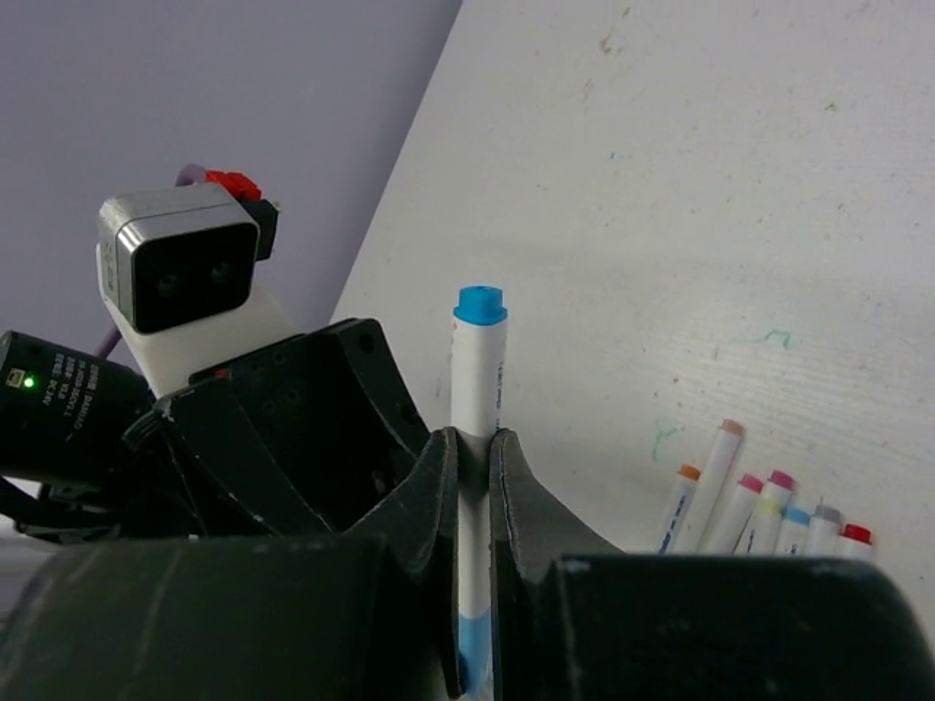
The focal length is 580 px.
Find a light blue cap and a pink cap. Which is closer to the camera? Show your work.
Light blue cap: at (478, 307), depth: about 12.6 cm
Pink cap: at (748, 481), depth: about 30.2 cm
Comparison: 12.6 < 30.2
Closer to the camera: light blue cap
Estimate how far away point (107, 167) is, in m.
0.594
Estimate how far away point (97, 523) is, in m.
0.263
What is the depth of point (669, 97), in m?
0.436
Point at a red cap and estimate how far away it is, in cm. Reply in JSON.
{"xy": [852, 532], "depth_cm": 26.6}
